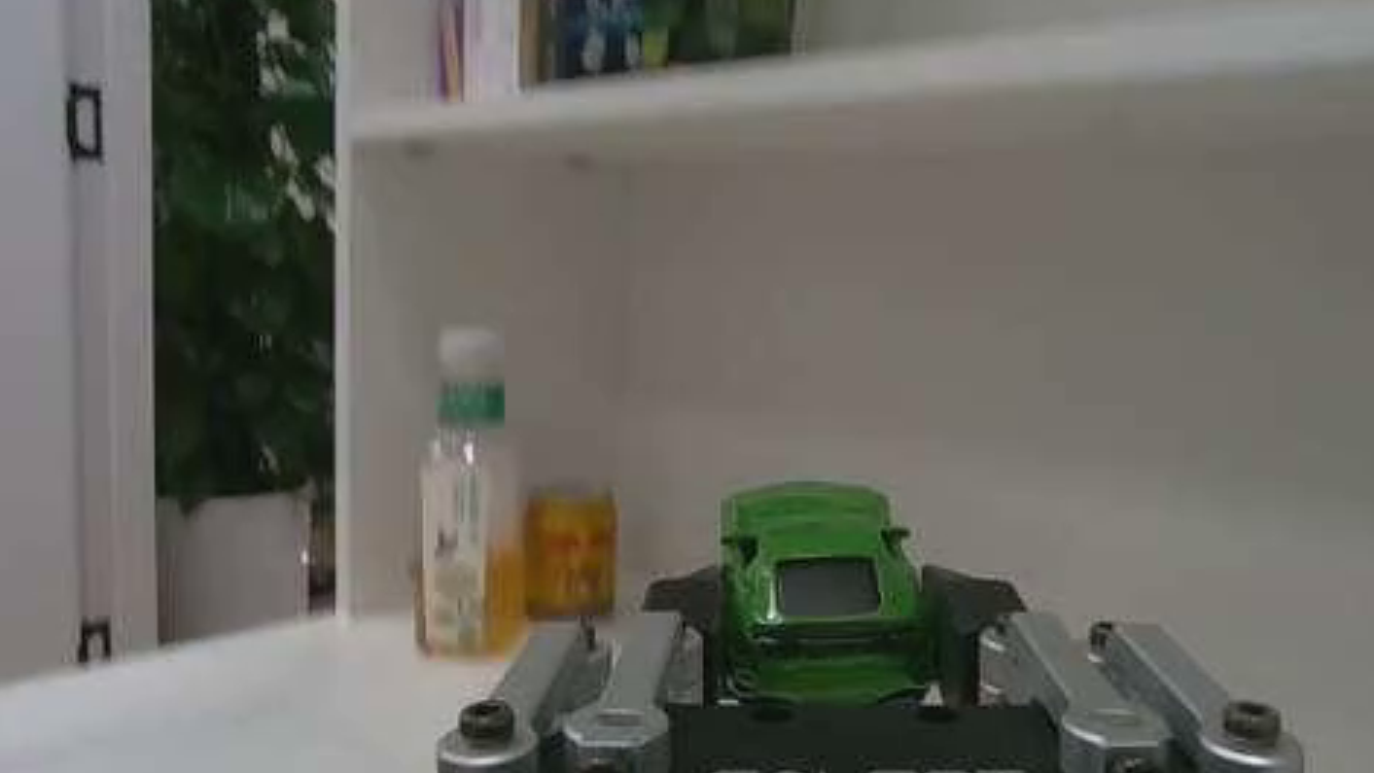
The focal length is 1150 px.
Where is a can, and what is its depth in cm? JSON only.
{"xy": [567, 517], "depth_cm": 76.5}
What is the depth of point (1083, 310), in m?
0.66
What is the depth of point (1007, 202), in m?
0.68
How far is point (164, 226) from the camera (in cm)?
217.7
